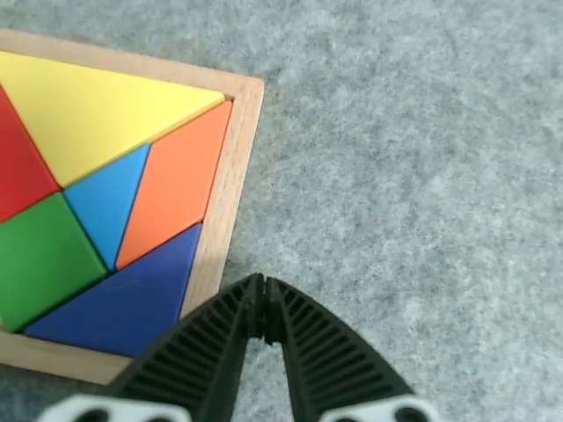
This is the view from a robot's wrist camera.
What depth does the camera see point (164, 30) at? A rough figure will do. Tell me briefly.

Looking through the camera, point (164, 30) is about 0.17 m away.

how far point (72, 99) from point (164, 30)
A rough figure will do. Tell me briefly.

The actual distance between point (72, 99) and point (164, 30) is close to 0.05 m.

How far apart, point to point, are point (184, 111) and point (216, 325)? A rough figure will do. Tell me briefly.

Between point (184, 111) and point (216, 325), the distance is 0.09 m.

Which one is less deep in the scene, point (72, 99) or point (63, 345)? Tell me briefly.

In the depth comparison of point (72, 99) and point (63, 345), the closer one is point (63, 345).

